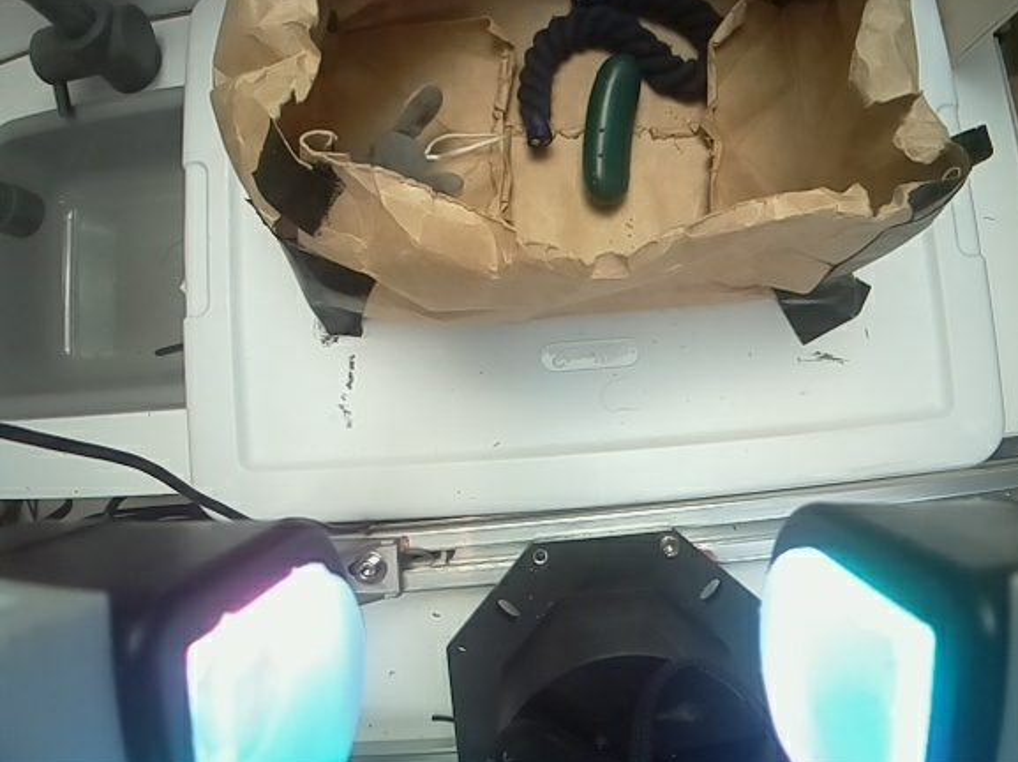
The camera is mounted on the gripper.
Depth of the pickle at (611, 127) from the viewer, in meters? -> 0.277 m.
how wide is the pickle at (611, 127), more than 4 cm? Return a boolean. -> False
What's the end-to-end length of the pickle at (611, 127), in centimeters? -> 7.5 cm.
